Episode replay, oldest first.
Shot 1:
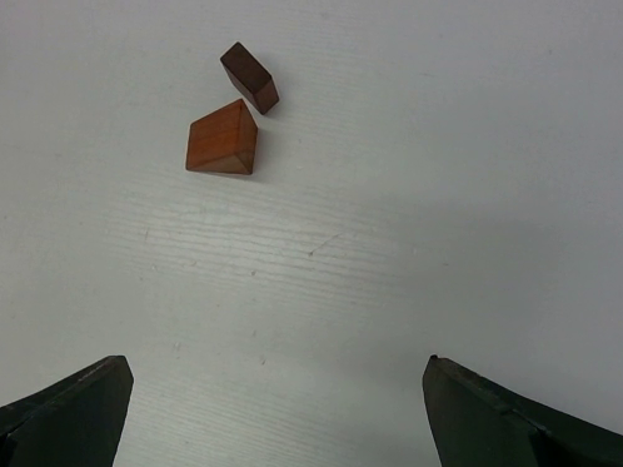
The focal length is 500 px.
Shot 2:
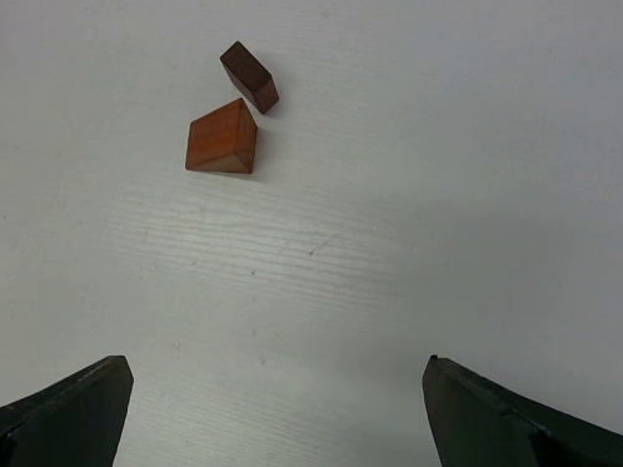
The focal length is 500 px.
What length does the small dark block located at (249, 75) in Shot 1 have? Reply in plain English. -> It measures roughly 1.6 in.
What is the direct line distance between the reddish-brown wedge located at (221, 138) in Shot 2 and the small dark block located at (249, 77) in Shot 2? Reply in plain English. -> 1.4 in
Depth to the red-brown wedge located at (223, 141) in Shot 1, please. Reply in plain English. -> I'd estimate 10.4 in.
